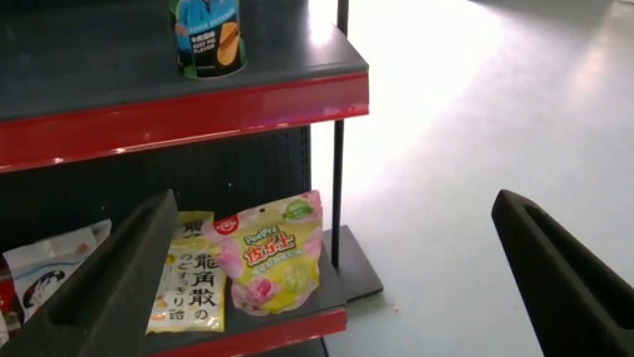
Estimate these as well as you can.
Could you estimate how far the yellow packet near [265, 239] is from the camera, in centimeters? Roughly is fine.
62 centimeters

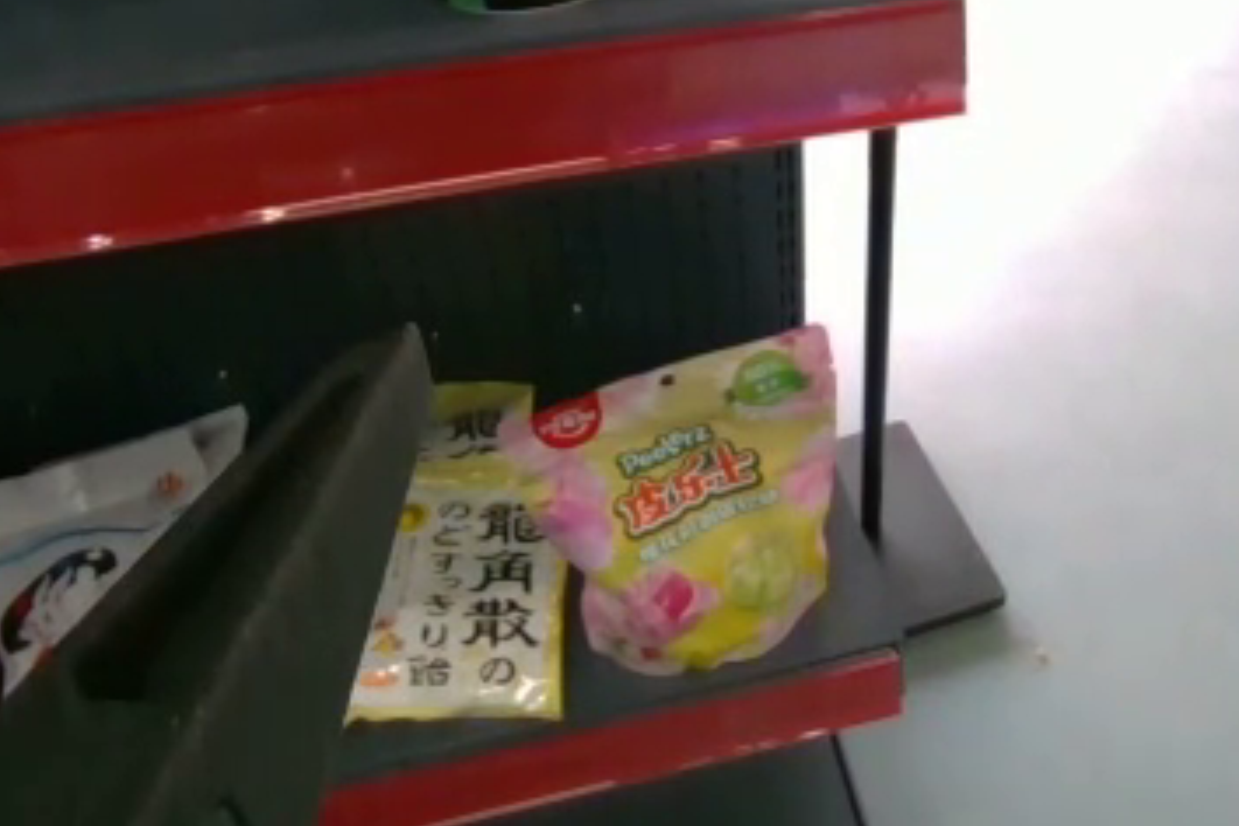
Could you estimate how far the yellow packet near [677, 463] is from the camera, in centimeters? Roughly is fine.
62 centimeters

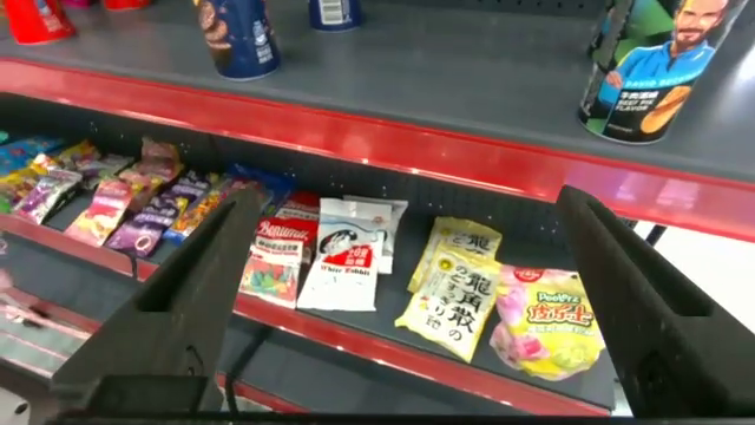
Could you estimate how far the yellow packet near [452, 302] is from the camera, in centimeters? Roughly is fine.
66 centimeters

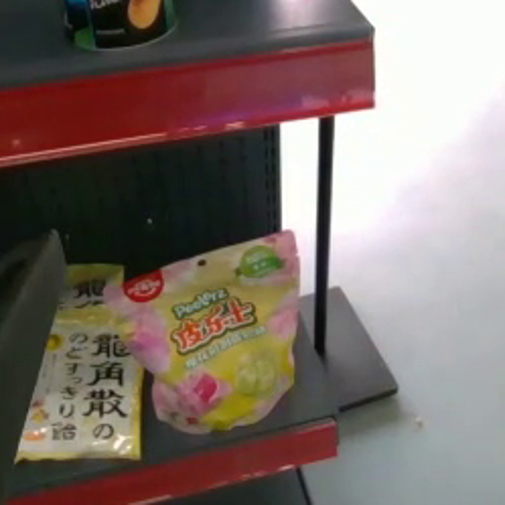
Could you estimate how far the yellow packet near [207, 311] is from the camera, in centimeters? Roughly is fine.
62 centimeters

